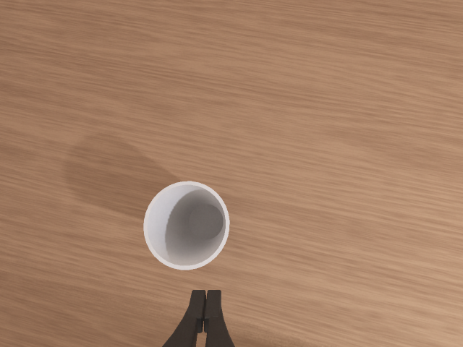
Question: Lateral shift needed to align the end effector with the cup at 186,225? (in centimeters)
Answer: left by 3.8 centimeters

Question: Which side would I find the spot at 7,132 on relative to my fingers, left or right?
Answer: left

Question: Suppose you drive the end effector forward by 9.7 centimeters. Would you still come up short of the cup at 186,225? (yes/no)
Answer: yes

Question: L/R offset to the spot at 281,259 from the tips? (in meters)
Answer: right by 0.074 meters

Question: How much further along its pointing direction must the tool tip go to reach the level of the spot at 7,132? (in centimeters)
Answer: 23.2 centimeters

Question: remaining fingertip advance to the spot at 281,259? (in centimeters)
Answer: 15.1 centimeters

